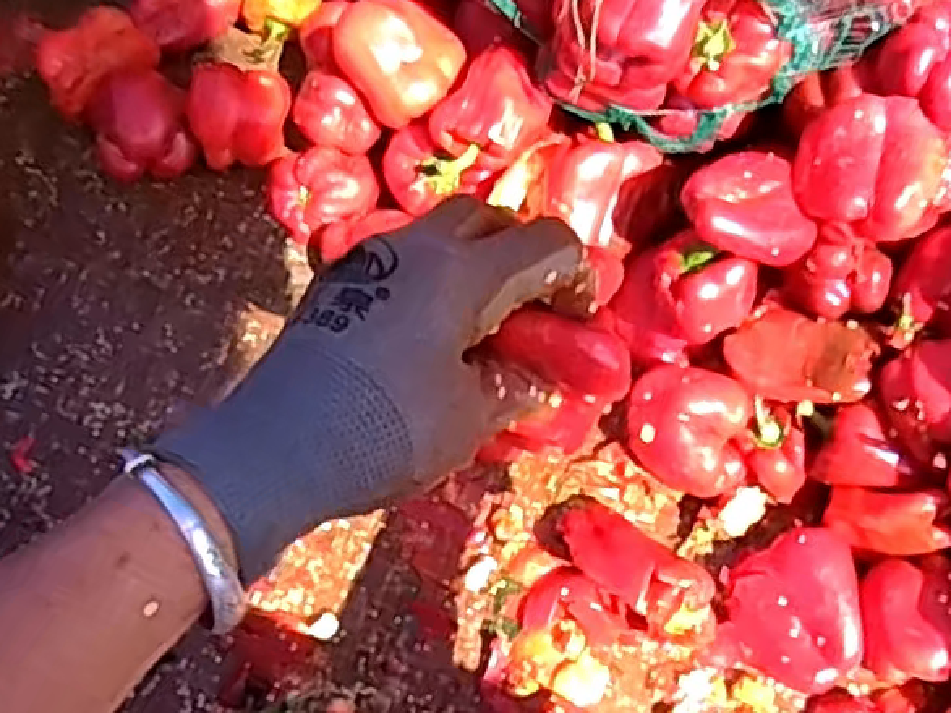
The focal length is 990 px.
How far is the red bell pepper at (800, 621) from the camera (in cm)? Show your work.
Edge pixels: (805, 526), (806, 694)
Physical size ≈ 11.8 cm
Size in the image = √((806 − 805)² + (694 − 526)²) = 168 px
Distance from the camera = focal length × physical size ÷ size in the image = 990 × 11.8 ÷ 168 = 69.5 cm
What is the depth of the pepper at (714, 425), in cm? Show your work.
Edge pixels: (625, 433), (803, 434)
Physical size ≈ 13.4 cm
Size in the image = √((803 − 625)² + (434 − 433)²) = 178 px
Distance from the camera = focal length × physical size ÷ size in the image = 990 × 13.4 ÷ 178 = 74.5 cm
